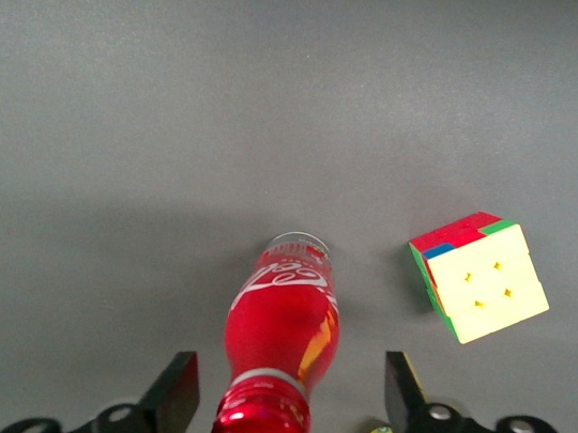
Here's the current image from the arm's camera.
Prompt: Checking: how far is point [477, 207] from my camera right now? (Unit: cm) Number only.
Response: 28.1

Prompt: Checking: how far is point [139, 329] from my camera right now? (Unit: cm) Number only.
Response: 30.9

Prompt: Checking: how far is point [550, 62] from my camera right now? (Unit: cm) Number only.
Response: 26.4

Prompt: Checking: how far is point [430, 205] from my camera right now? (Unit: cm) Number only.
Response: 28.2

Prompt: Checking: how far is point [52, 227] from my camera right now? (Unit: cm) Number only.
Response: 30.1

